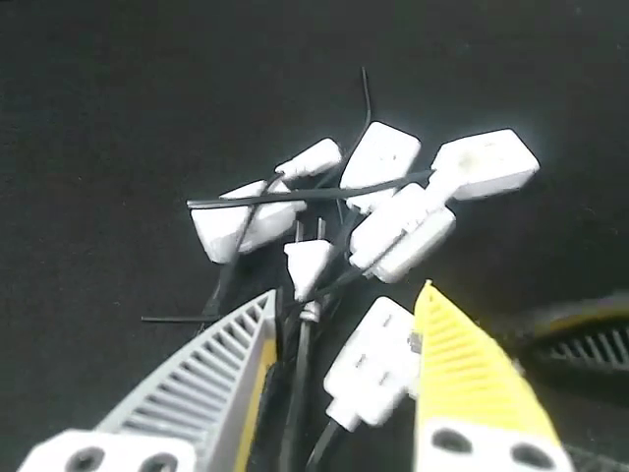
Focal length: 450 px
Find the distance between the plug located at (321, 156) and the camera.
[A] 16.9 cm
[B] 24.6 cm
[B] 24.6 cm
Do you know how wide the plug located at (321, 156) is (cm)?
1.4 cm
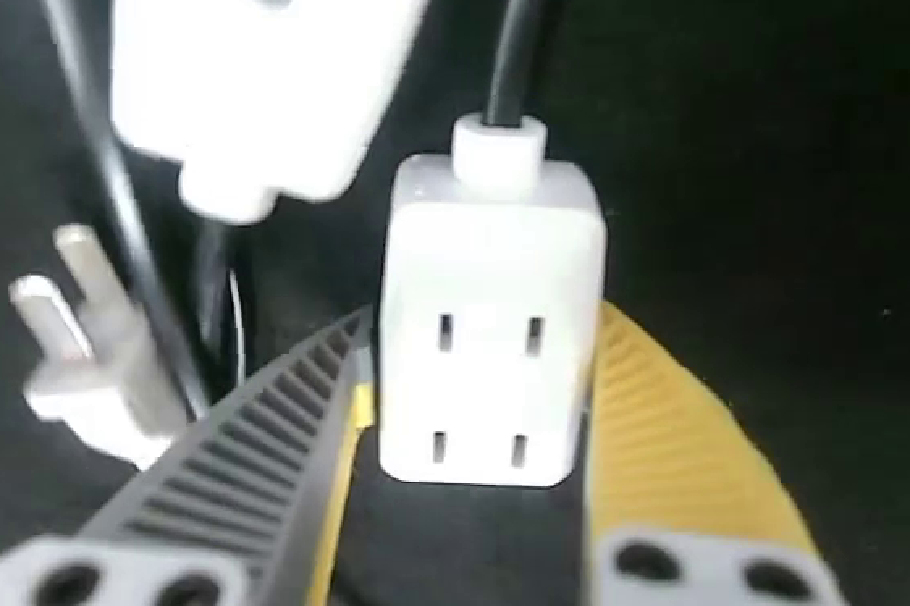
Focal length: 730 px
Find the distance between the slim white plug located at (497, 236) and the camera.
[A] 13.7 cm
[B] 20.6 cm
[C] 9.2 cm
[C] 9.2 cm
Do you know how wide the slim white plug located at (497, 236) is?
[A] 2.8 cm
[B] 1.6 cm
[A] 2.8 cm
